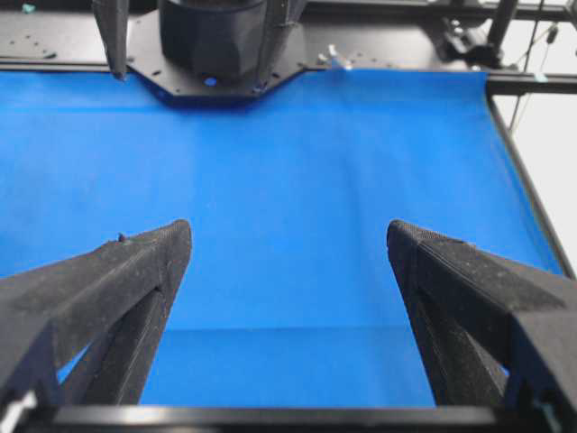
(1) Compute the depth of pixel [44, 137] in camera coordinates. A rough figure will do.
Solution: 0.56 m.
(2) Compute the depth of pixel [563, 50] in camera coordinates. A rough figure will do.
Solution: 0.73 m.
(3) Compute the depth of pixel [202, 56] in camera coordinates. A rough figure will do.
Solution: 0.59 m.
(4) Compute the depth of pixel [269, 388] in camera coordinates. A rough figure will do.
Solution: 0.41 m.
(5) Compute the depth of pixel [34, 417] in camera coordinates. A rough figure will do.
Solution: 0.09 m.
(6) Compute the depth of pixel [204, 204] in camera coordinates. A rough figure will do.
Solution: 0.52 m.
